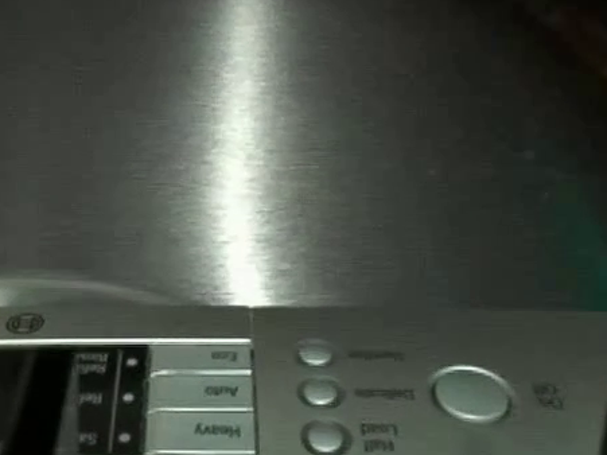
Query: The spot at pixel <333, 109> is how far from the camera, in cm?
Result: About 52.7 centimeters.
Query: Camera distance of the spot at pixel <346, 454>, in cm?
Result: About 25.7 centimeters.
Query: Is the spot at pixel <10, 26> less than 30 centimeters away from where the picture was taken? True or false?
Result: False.
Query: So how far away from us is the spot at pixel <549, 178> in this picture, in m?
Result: About 0.444 meters.
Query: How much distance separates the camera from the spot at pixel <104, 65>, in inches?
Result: About 24.2 inches.
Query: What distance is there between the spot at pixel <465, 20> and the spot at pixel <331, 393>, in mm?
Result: About 474 millimeters.
